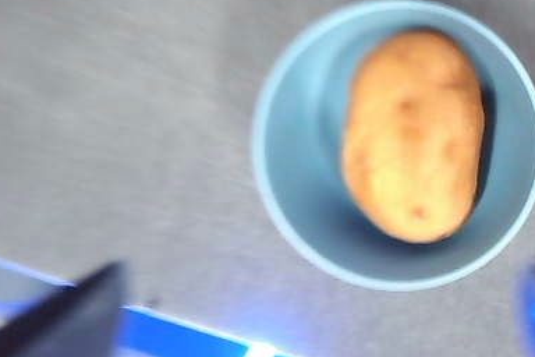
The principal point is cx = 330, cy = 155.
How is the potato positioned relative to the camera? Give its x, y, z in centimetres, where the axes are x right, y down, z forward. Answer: (3.4, -0.9, 25.5)
